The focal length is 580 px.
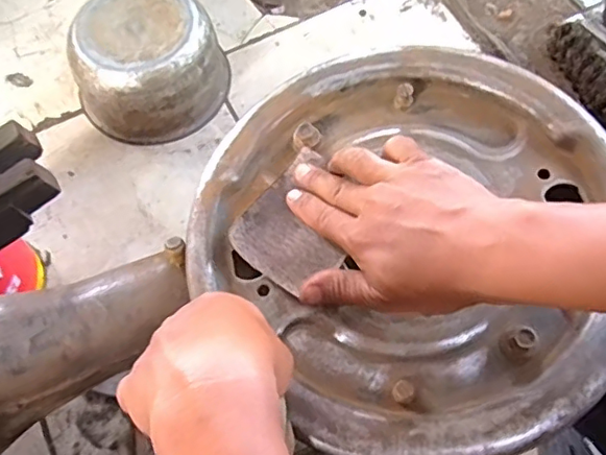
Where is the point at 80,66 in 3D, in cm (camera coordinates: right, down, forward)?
(-30.4, -22.0, 78.8)

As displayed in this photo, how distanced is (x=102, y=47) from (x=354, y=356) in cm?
60.7

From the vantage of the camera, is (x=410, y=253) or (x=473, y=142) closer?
(x=410, y=253)

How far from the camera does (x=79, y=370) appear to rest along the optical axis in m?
0.41

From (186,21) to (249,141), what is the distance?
439mm

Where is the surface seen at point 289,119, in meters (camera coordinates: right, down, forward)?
(-0.011, -0.083, 0.451)

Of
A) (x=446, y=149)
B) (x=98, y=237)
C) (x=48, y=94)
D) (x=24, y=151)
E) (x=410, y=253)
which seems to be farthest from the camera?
(x=48, y=94)

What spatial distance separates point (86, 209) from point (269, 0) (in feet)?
1.51

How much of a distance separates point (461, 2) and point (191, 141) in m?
0.50

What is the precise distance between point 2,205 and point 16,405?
0.26 metres

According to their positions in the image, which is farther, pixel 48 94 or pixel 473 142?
pixel 48 94

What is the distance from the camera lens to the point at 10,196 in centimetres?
59.4

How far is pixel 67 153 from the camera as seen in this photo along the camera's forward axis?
857mm

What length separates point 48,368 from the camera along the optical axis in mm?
402

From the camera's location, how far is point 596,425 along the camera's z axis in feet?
1.90

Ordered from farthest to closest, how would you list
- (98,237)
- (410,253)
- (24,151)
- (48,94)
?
(48,94), (98,237), (24,151), (410,253)

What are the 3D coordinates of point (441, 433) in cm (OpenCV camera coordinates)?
(8.2, 12.2, 34.3)

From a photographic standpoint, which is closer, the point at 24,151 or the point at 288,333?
the point at 288,333

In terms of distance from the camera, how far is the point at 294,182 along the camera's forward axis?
1.397 ft

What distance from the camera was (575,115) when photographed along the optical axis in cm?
41.4

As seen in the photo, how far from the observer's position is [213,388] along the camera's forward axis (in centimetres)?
22.9

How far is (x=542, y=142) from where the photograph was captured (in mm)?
420

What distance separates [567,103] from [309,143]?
0.19 m
